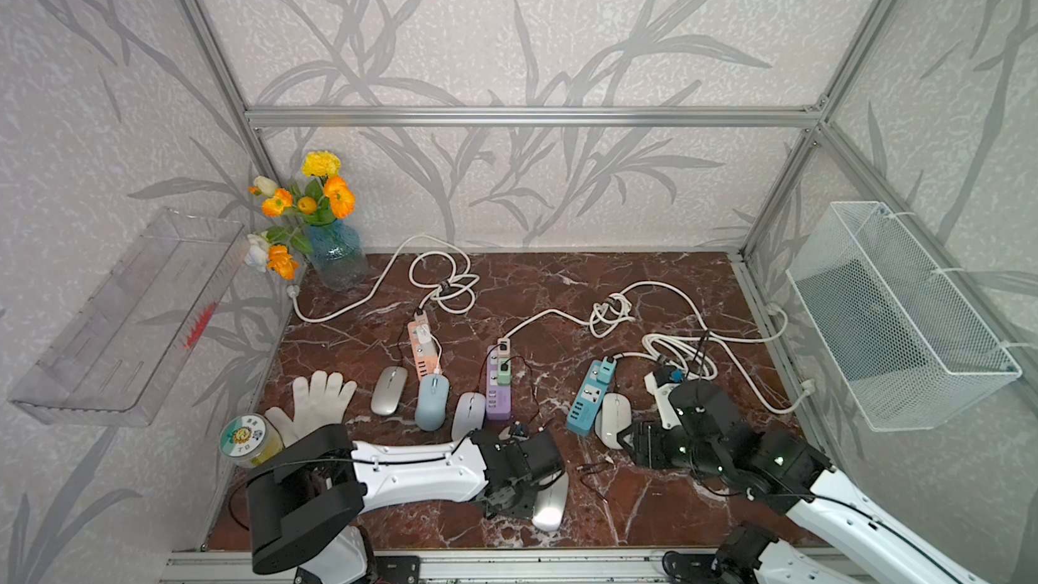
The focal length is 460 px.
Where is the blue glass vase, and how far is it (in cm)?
(338, 257), 107.6 cm
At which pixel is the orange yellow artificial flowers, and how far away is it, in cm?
(324, 197), 80.8 cm
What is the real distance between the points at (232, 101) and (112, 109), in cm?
26.6
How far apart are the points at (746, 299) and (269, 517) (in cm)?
109.8
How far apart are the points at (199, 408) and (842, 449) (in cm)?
125.5
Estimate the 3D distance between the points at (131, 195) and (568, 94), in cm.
78.4
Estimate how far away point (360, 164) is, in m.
1.074
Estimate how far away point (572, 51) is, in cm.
88.7
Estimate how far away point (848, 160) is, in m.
0.874
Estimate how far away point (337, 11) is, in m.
0.828
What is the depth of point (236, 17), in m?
0.830
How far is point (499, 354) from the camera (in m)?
0.958
